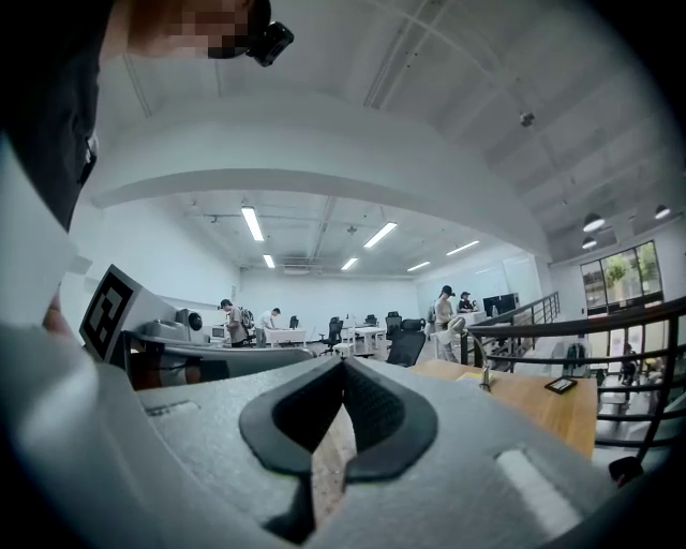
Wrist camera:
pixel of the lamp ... (458,324)
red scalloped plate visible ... 0
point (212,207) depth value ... 2.63m
